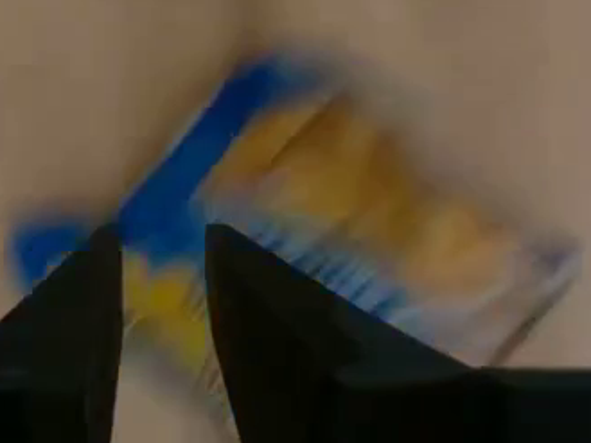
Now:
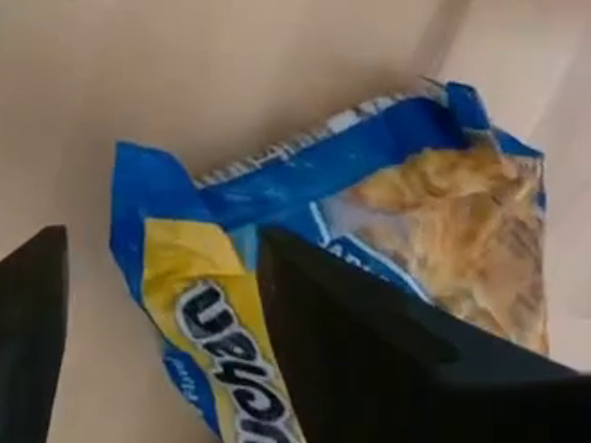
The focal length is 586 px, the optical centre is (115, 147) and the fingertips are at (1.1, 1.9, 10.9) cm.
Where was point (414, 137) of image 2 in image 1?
[243, 108]
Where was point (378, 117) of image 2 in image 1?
[212, 108]
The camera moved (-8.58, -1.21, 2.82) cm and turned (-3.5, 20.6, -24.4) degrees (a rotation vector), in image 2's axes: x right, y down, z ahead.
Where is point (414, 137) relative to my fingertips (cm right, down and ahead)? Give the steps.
In image 1: (243, 108)
Lens distortion: small
With the camera's turn undone = (243, 108) rotated by (3.5, -20.6, 24.4) degrees = (48, 85)
Shift in x = 48 - 414 = -366 px
Pixels from centre = 48 - 115 = -67 px
Depth = (focal length * move right - pixels from centre * move ahead) / shift = (586 * (-8.58) - (-67) * 2.82) / (-366) = (-5027.88 - (-188.94)) / (-366) = -4838.94 / (-366) = 13.2 cm
Right of the camera = (x - centre x) * depth / focal length = (414 - 115) * 13.2 / 586 = 6.7 cm
Down from the camera = (y - centre y) * depth / focal length = (137 - 147) * 13.2 / 586 = -0.2 cm
From the fingertips = (right, down, depth) - fingertips = (6.7, -0.2, 13.2) - (1.1, 1.9, 10.9) = (5.6, -2.1, 2.3) cm
Would the fingertips close on that exact spot? no
